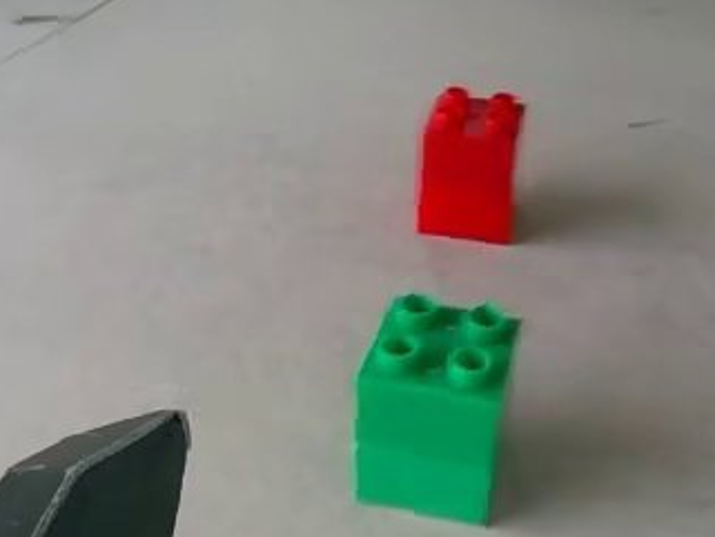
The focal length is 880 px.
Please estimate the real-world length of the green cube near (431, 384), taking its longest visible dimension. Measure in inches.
about 2 inches
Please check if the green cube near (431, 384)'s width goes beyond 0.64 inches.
yep
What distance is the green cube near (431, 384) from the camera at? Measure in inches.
about 8 inches
